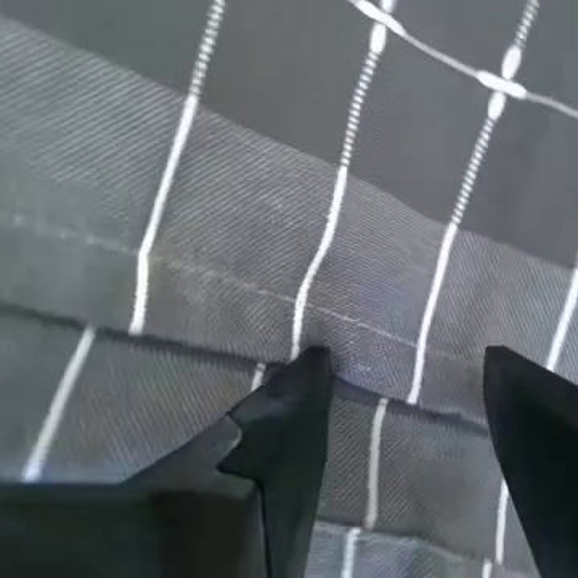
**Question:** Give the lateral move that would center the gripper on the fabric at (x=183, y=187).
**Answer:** 43 millimeters left

